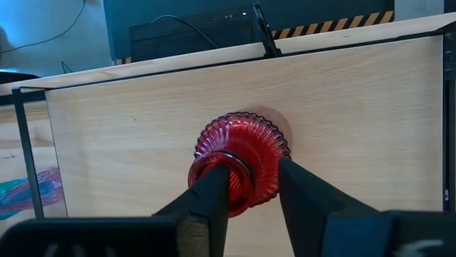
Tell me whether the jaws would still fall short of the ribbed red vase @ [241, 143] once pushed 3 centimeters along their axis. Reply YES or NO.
NO.
